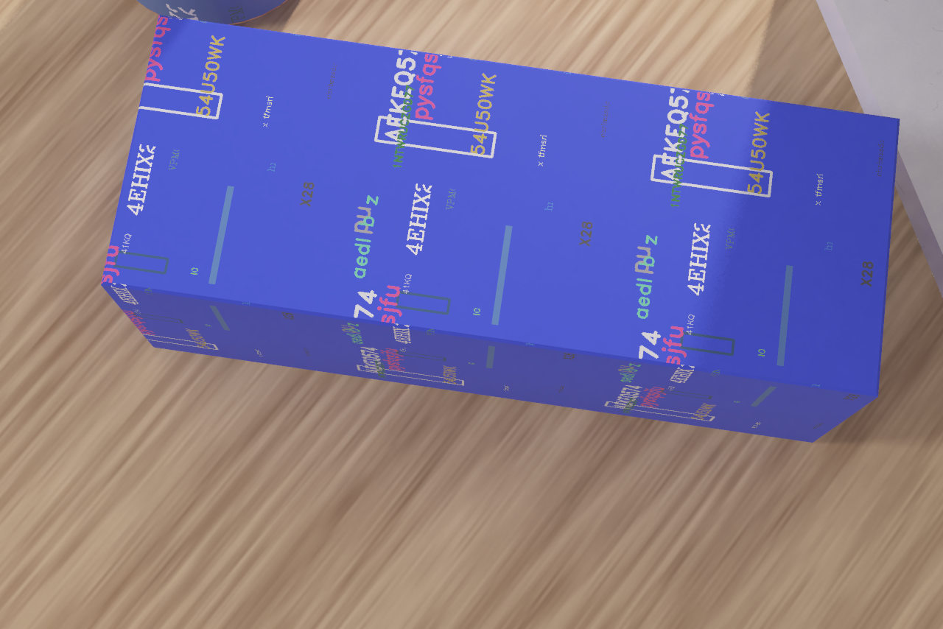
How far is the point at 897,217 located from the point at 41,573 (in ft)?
0.928

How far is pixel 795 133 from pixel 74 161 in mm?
223

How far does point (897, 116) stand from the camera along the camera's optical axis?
46.5cm

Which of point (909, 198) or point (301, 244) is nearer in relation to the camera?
point (301, 244)

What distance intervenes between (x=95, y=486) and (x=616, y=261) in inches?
6.80

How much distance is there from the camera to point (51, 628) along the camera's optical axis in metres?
0.435

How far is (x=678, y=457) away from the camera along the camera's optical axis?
0.450 meters

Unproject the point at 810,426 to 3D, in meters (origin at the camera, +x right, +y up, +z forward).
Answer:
(0.097, -0.032, 0.429)

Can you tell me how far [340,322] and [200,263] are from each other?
39mm

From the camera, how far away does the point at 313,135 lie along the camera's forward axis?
0.397 metres

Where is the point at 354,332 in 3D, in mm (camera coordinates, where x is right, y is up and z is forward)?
(-31, -5, 397)

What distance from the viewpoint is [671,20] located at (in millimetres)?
486

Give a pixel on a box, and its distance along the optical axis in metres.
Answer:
[506, 230], 0.391 metres

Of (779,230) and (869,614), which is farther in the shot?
(869,614)

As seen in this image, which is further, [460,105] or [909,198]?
[909,198]

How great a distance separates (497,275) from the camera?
38.8cm

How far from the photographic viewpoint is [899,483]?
449mm

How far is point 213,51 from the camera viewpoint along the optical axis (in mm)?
402
